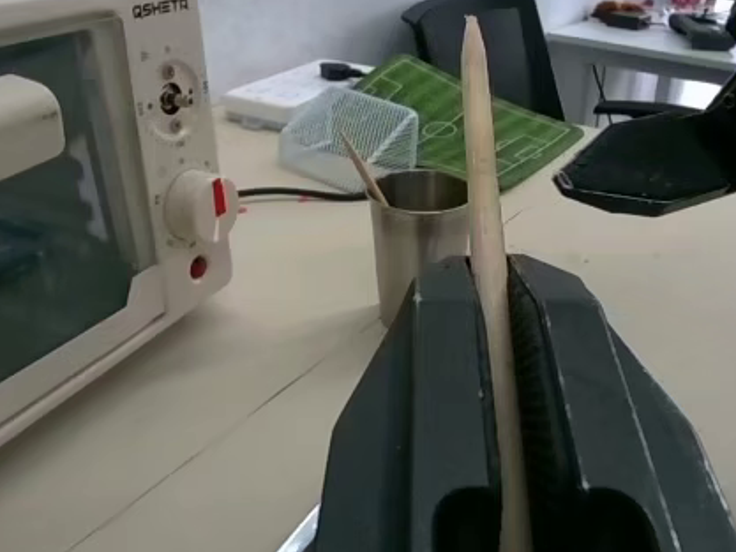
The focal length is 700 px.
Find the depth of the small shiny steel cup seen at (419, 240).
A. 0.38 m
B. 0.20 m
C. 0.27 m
A
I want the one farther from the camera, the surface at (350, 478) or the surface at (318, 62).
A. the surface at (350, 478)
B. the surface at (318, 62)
B
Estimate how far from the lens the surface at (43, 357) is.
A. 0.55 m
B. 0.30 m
B
